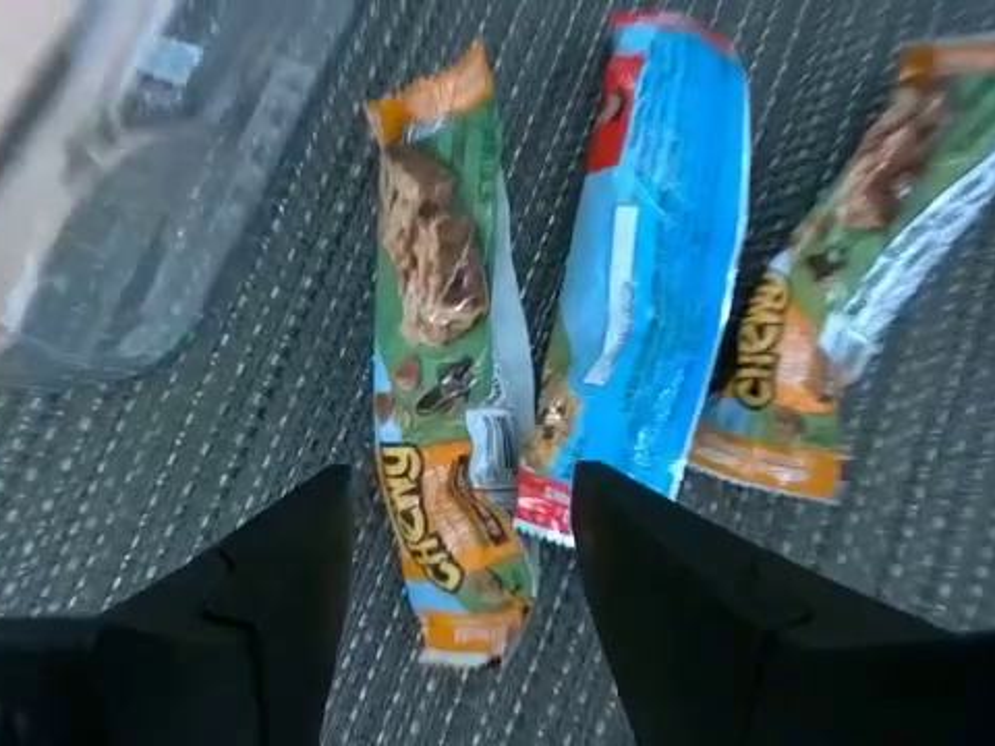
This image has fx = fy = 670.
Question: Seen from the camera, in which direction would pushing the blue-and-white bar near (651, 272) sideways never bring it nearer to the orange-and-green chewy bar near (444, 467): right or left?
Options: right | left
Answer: right

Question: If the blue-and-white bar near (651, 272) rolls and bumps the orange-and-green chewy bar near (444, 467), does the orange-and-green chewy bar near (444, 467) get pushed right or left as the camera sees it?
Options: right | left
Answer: left

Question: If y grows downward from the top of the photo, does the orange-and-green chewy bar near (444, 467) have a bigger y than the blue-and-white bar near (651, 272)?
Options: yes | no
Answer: yes

